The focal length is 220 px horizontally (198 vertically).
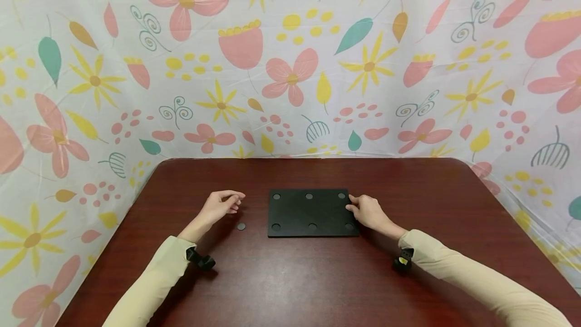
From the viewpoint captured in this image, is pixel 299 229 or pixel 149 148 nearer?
pixel 299 229

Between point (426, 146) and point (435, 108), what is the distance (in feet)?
0.517

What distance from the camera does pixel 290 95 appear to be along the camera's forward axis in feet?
1.775

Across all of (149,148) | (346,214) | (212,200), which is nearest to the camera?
(212,200)

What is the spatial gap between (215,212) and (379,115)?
50.7 centimetres

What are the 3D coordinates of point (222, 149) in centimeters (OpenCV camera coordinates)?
(-19.7, -5.4, 70.8)

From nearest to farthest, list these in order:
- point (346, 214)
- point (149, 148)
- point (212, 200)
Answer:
1. point (212, 200)
2. point (346, 214)
3. point (149, 148)

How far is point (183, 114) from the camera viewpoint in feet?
1.928

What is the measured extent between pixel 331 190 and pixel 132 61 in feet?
1.960

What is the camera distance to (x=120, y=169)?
1.862ft

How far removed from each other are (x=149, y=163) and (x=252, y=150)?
334mm

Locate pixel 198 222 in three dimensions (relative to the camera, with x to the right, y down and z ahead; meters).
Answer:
(-0.171, 0.133, 0.438)

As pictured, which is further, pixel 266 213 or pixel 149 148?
pixel 149 148

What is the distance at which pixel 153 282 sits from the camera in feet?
1.175

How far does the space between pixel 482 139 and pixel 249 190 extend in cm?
71.6

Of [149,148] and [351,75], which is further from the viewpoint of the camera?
[149,148]

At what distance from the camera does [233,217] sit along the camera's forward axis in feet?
1.868

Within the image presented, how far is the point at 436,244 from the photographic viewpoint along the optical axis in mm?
391

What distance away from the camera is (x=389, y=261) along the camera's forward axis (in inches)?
18.59

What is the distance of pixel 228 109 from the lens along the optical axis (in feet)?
1.847

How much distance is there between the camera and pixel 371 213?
1.552 ft

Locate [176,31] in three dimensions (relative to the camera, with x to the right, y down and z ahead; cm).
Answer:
(-20.3, -28.1, 41.3)

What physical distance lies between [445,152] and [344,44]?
51.7 centimetres
